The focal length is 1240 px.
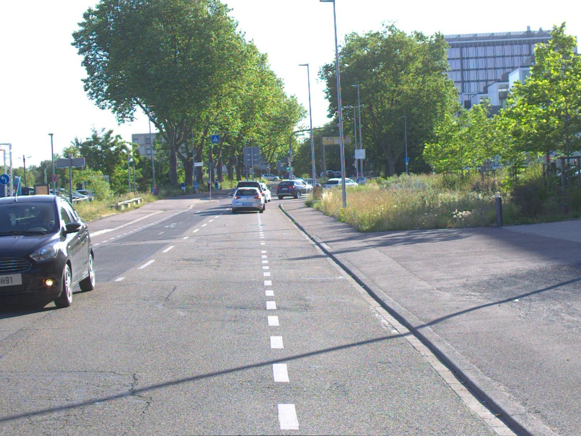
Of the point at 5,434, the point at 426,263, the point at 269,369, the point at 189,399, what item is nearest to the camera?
the point at 5,434

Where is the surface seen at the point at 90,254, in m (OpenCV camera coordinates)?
(-2.87, 0.53, 17.82)

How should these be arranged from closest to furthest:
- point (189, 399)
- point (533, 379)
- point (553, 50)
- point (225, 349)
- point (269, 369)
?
point (189, 399)
point (533, 379)
point (269, 369)
point (225, 349)
point (553, 50)

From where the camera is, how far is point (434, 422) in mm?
8170

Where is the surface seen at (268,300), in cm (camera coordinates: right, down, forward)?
(-28, 106, 1607)

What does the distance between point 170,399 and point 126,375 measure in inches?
47.3

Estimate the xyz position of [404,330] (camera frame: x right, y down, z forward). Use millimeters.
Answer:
(1194, 1167, 13020)

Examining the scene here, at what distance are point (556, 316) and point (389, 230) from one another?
66.6 feet

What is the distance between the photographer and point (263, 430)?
7.80m

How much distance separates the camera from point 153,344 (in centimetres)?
1175

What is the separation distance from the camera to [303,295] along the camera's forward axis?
16425 millimetres

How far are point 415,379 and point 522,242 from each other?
1599cm

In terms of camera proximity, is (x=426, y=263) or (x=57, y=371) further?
(x=426, y=263)

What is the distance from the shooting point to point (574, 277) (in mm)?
17152

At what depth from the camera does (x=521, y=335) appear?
1174 cm

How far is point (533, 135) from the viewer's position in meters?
47.8

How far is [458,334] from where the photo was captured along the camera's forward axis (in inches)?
481

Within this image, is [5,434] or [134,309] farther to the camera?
[134,309]

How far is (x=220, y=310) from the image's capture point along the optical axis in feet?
48.7

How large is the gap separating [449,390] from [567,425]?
5.38 feet

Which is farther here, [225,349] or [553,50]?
[553,50]

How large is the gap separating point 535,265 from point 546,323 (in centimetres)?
726

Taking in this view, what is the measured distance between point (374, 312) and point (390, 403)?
18.8 ft
